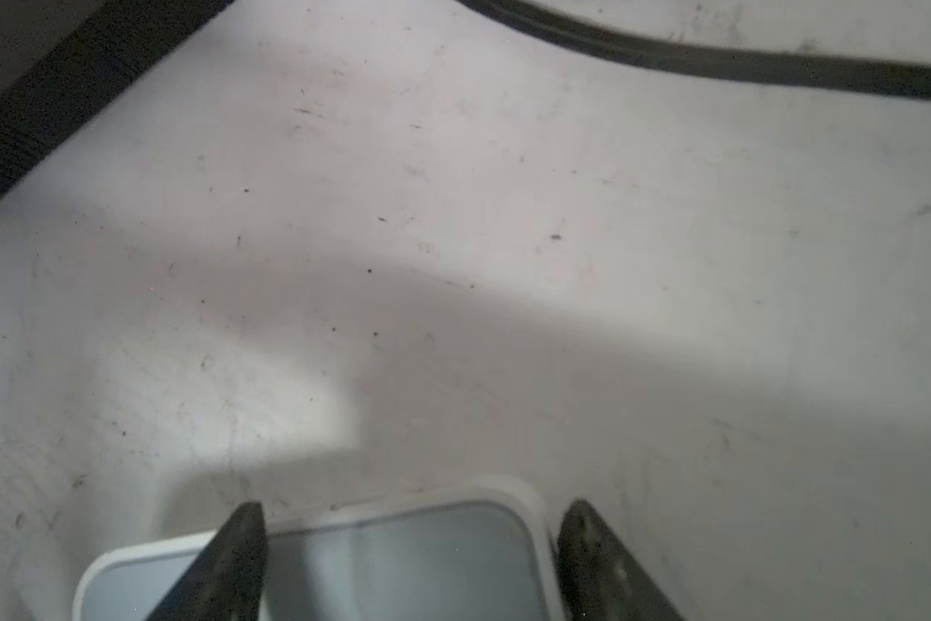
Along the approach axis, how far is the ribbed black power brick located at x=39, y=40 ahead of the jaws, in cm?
11.0 centimeters
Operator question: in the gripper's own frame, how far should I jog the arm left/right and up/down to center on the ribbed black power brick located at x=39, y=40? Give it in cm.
Left by 12.1 centimeters and up by 7.3 centimeters
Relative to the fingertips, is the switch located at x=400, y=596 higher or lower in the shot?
Lower
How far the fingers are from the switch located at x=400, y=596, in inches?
0.4 inches
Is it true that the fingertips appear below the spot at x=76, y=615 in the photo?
No
